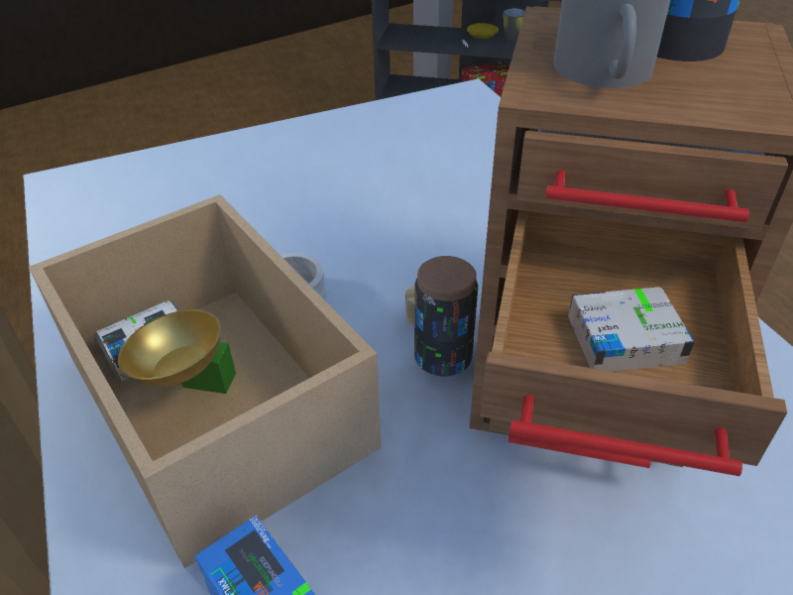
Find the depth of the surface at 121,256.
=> 92.8 centimetres, roughly.
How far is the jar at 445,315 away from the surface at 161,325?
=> Roughly 36.5 centimetres.
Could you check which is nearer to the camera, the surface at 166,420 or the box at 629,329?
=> The box at 629,329 is closest.
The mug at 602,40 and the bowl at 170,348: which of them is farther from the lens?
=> That's the bowl.
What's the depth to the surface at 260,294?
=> Around 97.8 centimetres.
